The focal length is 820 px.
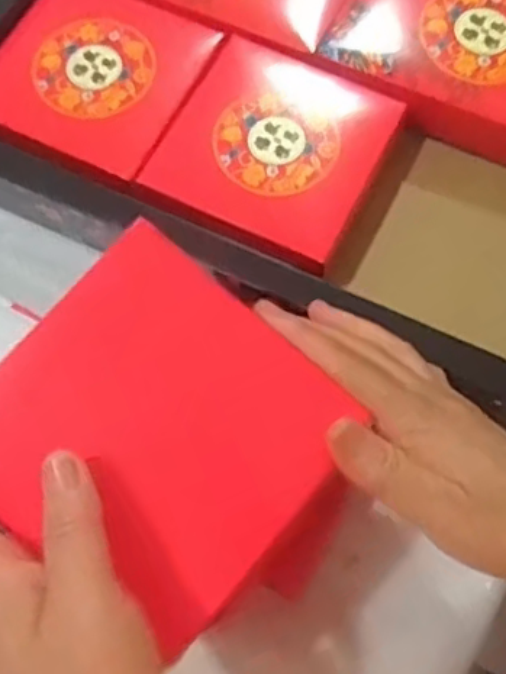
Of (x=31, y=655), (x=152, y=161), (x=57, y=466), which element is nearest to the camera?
(x=31, y=655)

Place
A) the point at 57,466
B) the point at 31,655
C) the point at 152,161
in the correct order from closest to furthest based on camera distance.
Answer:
the point at 31,655, the point at 57,466, the point at 152,161

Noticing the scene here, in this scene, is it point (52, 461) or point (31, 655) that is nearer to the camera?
point (31, 655)

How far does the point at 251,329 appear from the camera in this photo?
1.140 ft

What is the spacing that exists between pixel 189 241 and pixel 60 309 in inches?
6.13

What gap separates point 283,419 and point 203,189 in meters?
0.20

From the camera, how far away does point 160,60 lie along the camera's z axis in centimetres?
53.5

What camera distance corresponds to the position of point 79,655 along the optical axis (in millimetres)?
276

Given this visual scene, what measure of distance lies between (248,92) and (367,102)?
0.08m

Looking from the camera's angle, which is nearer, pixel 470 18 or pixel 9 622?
pixel 9 622

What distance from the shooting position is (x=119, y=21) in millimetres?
546

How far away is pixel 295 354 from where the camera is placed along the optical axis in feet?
1.14

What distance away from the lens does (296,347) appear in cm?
34.7

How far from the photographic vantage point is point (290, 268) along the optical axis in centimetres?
47.2

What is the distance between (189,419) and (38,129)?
26.5 cm

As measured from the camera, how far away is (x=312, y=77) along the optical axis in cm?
52.5

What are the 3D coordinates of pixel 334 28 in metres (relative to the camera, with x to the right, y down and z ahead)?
(0.055, -0.207, 0.540)

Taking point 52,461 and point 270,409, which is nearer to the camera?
point 52,461

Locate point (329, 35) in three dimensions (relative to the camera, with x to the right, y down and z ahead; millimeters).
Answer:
(52, -202, 539)

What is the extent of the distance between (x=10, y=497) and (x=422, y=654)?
0.783 feet

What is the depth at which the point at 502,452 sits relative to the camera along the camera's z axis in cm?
33.5

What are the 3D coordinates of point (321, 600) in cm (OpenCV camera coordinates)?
(3.8, 14.4, 44.6)

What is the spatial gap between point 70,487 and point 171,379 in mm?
64
